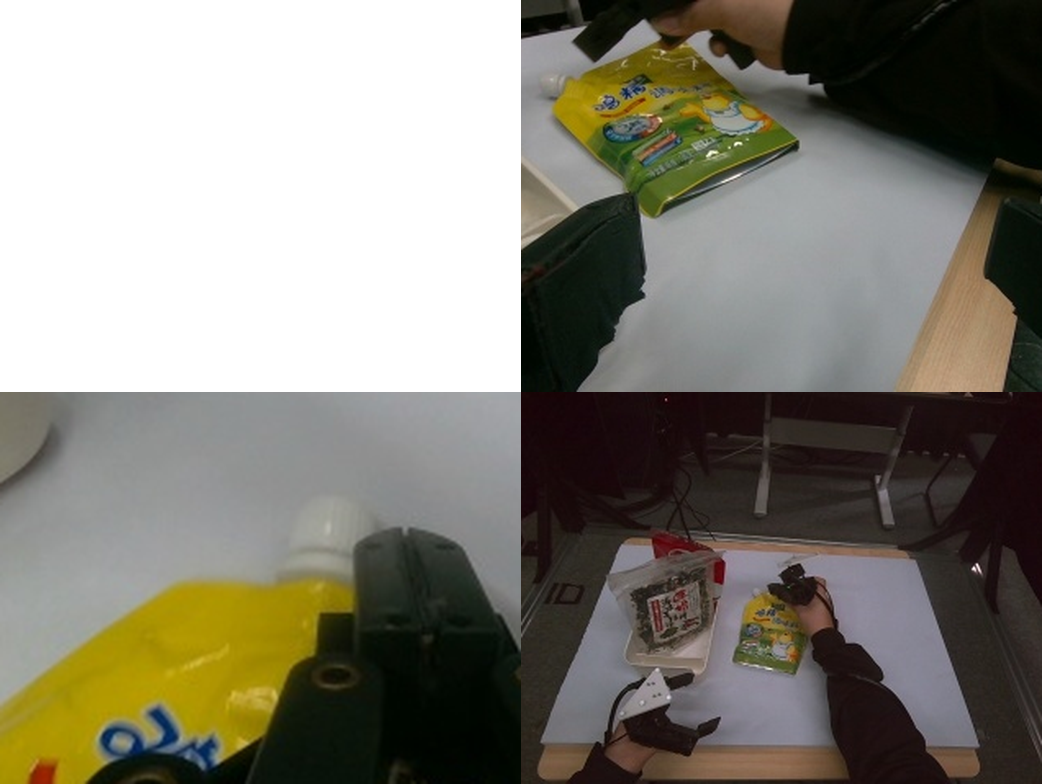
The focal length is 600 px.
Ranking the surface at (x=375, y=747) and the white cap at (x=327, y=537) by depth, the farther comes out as the white cap at (x=327, y=537).
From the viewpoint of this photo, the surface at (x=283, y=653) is 13 cm away.
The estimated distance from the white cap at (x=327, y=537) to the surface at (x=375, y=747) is 8 cm.
